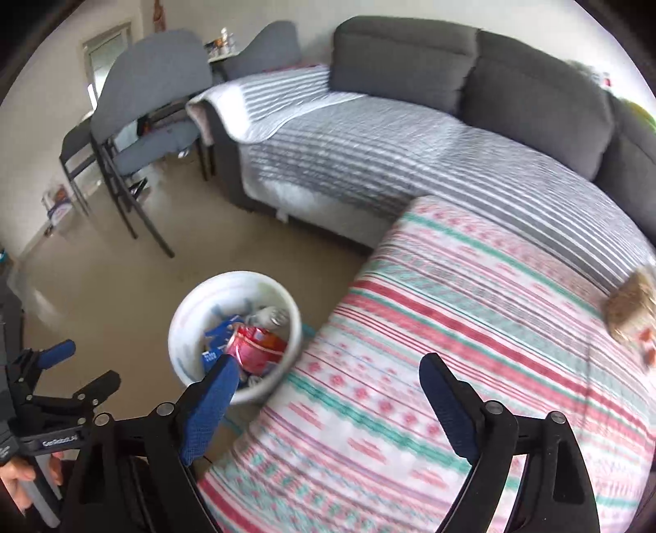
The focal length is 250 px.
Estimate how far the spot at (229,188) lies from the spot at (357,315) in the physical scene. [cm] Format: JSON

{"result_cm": 87.7}

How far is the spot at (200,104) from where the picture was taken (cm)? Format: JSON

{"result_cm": 59.7}

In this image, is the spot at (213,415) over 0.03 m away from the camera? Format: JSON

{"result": true}

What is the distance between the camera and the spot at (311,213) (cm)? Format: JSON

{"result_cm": 68.8}

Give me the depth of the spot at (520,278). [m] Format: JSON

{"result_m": 0.308}

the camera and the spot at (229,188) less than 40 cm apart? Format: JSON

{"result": false}

